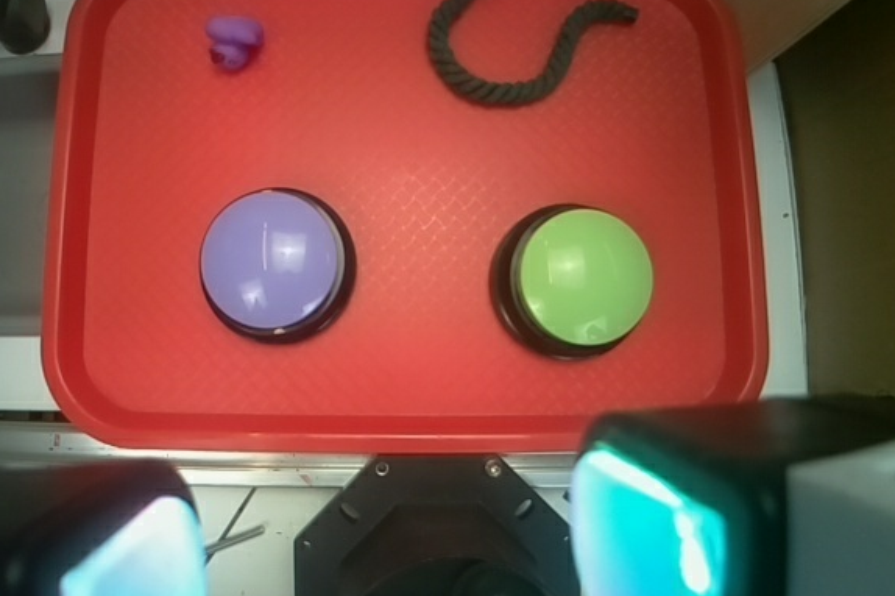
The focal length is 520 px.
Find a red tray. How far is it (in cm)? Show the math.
Pixel: (401, 397)
Edges: (52, 196), (755, 196)
Size in pixels = 755 - 52 = 703 px
Actual size ≈ 40.6 cm
Depth = focal length × actual size / size in pixels = 520 × 40.6 / 703 = 30.0 cm
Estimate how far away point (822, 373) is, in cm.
29.4
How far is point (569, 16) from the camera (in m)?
0.303
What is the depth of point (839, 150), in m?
0.270
